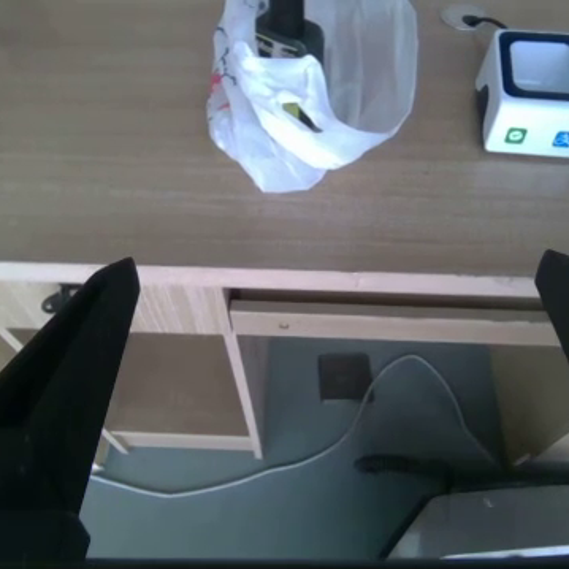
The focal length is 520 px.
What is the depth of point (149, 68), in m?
0.585
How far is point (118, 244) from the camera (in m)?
0.446
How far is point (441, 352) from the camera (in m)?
1.145
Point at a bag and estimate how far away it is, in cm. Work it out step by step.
Pixel: (352, 95)
Opposite edges: (208, 96), (414, 96)
Size in pixels = 414 - 208 = 206 px
True size ≈ 20.0 cm
Depth = focal length × true size / size in pixels = 520 × 20.0 / 206 = 50.5 cm
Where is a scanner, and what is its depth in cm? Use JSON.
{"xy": [541, 87], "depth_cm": 47.8}
